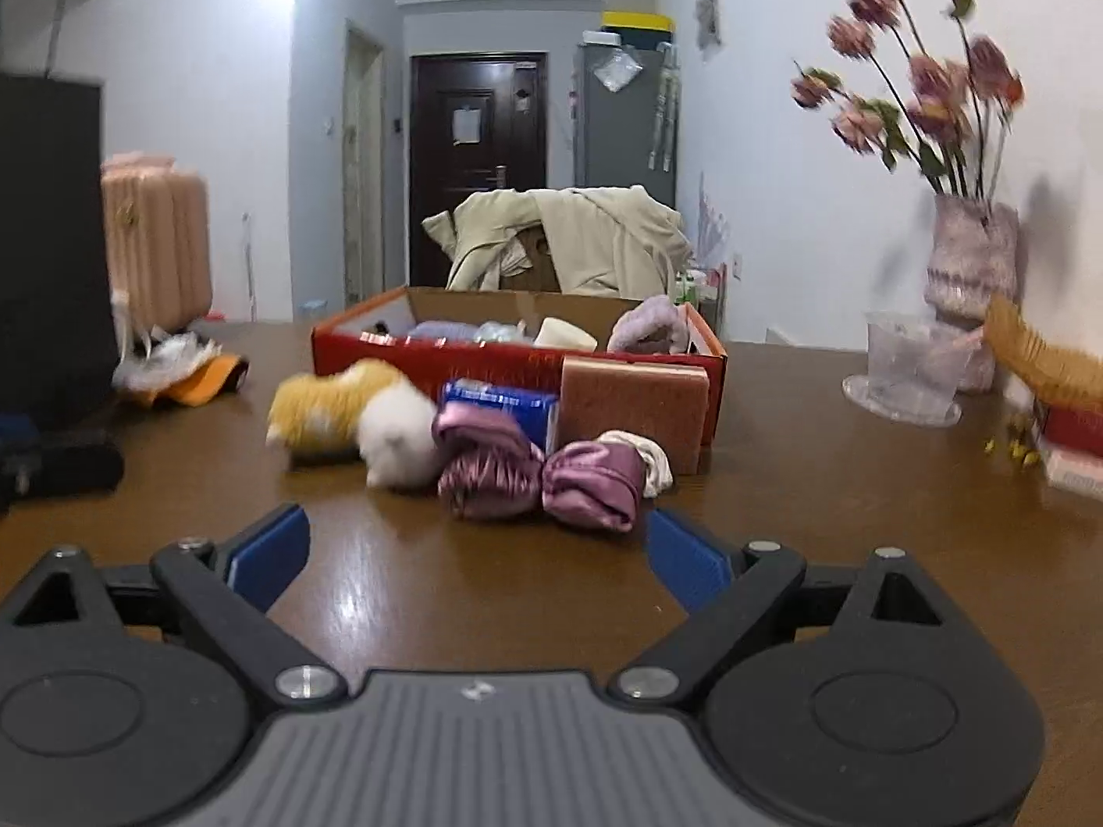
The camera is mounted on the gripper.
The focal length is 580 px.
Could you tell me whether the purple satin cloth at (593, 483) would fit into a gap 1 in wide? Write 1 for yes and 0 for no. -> 0
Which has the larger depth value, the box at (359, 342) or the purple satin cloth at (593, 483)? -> The box, I'd say.
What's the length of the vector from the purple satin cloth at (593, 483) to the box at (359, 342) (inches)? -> Roughly 9.2 in in a straight line.
